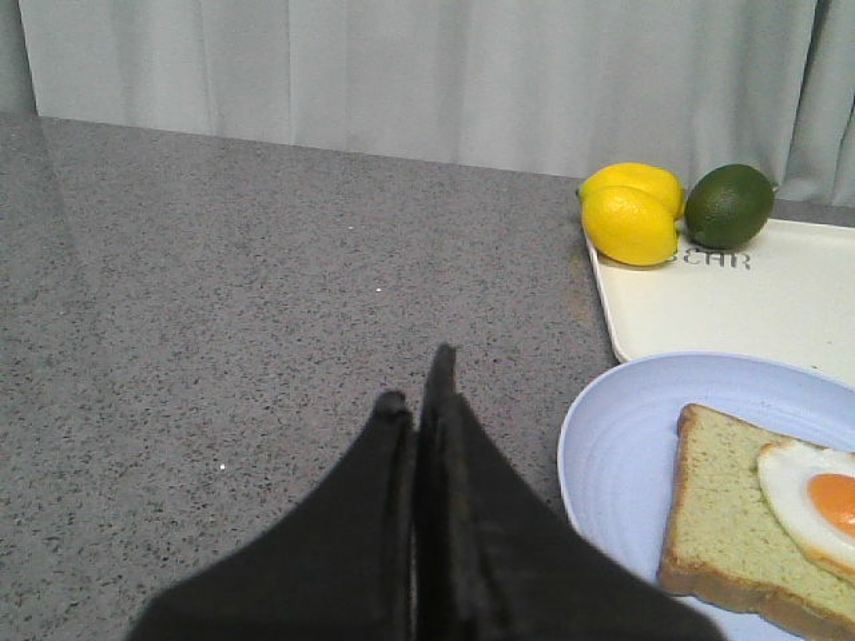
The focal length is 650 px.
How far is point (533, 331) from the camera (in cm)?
45.4
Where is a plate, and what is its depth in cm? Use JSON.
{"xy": [619, 430], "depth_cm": 36.4}
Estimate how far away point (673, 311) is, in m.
0.488
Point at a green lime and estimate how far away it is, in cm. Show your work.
Position in the image: (728, 206)
Endpoints: (728, 164), (728, 249)
Span in the image = 249 - 164 = 85 px
Real span ≈ 7.2 cm
Depth = focal length * real span / span in the image = 650 * 7.2 / 85 = 55.1 cm
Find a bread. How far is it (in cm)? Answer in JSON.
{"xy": [728, 554], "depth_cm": 28.4}
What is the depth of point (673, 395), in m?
0.387
